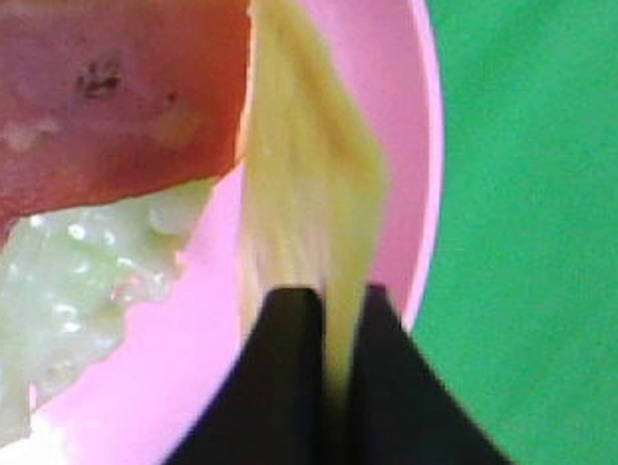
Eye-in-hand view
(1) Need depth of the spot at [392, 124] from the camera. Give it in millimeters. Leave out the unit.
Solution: 200
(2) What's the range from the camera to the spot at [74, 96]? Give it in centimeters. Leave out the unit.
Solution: 15
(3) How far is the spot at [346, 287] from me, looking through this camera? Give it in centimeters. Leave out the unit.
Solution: 11
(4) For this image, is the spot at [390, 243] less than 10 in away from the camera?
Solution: yes
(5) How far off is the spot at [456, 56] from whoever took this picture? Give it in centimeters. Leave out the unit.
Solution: 23
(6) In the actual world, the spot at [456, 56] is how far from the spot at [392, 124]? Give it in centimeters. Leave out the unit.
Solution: 4
